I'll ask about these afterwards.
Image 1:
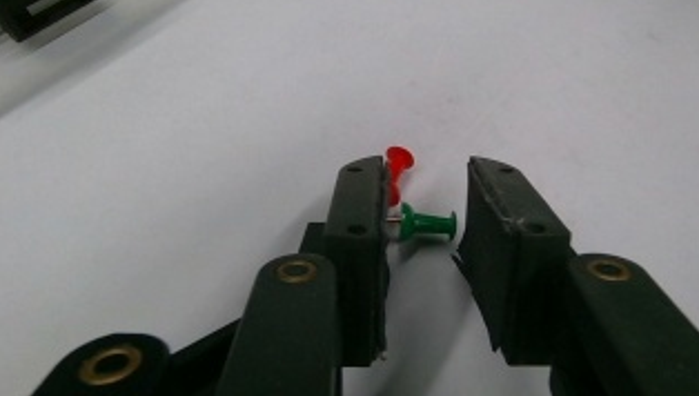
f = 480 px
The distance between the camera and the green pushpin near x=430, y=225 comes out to 0.11 meters.
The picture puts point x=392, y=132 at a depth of 0.13 meters.
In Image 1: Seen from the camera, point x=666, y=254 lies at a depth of 0.11 meters.
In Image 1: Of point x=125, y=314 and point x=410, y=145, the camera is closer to point x=125, y=314.
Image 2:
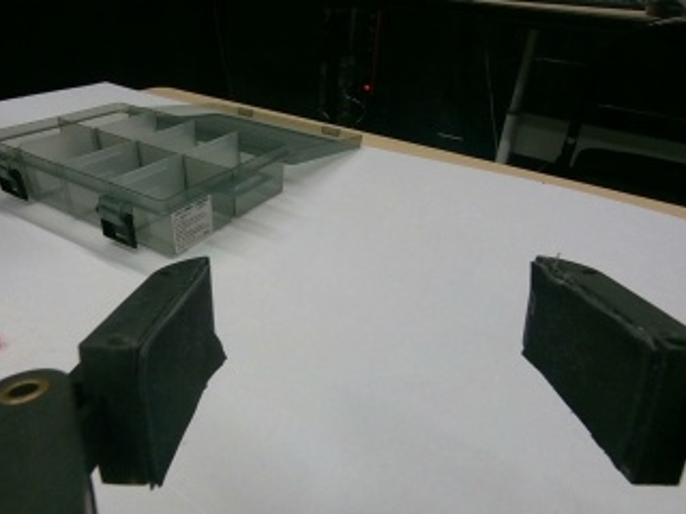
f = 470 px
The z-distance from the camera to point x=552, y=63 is 1.44 meters.
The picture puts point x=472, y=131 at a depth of 1.89 meters.
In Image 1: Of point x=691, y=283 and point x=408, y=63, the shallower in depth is point x=691, y=283.
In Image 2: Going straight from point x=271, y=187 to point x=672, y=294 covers 0.28 meters.
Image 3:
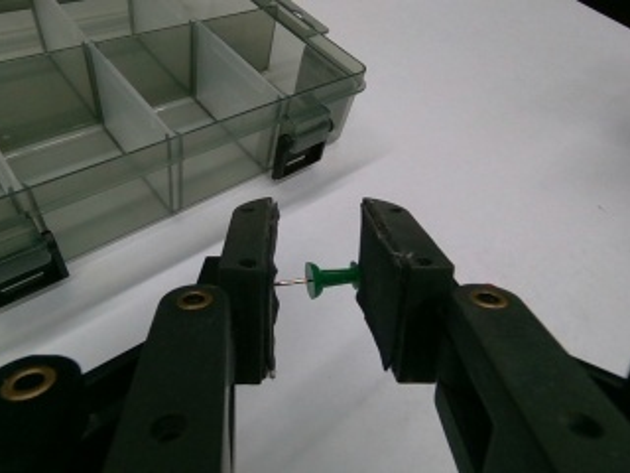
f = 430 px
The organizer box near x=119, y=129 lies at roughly 0.18 meters from the camera.
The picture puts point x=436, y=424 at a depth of 0.15 meters.
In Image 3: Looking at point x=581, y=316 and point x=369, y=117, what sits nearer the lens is point x=581, y=316.
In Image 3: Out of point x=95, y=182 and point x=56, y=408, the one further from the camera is point x=95, y=182.
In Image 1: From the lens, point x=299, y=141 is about 0.13 meters away.
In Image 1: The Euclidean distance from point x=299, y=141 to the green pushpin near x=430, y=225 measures 0.04 meters.
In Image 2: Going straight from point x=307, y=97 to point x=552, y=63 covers 0.98 meters.
